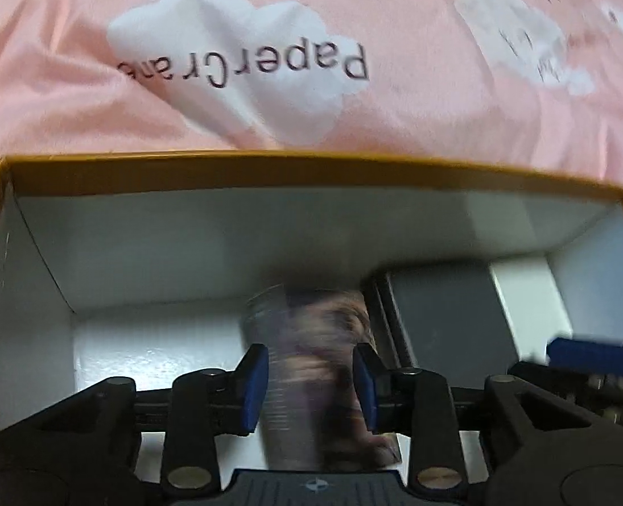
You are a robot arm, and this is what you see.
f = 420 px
How far is it from point [65, 96] over to point [355, 43], in m?
0.186

Which is more close to camera, point [355, 43] or point [473, 498]?
point [473, 498]

What is the distance between the camera and point [538, 352], in m?
0.225

Can you tell how far point [516, 407] is from the camera, in m?
0.076

Point [203, 147] is how far from the camera, in m?
0.259

How far does point [65, 96] lie from the point of view of this shot, in m?
0.216

